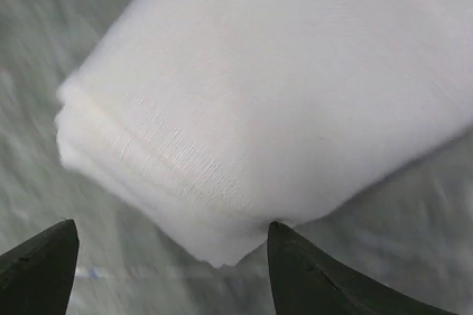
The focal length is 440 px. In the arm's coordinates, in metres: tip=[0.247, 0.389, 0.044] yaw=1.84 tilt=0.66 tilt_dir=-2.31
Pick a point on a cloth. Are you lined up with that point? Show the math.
Cloth: pixel (297, 53)
Going straight down, the gripper lands at: (176, 227)
Gap right in the picture ≈ 0.036 m
Gap up in the picture ≈ 0.059 m
Picture right, in the arm's axes = (cos(yaw), sin(yaw)) = (cos(1.84), sin(1.84)) = (-0.266, 0.964)
Picture up, in the arm's axes = (-sin(yaw), cos(yaw)) = (-0.964, -0.266)
Move = gap right × picture right + gap up × picture up = 0.036 × (-0.266, 0.964) + 0.059 × (-0.964, -0.266) = (-0.066, 0.019) m
Target = tip + move = (0.247, 0.389) + (-0.066, 0.019) = (0.181, 0.408) m
Length of the move = √((-0.066)² + 0.019²) = 0.069 m
Lined up (within 0.02 m)? 0.069 ≥ 0.02, so no
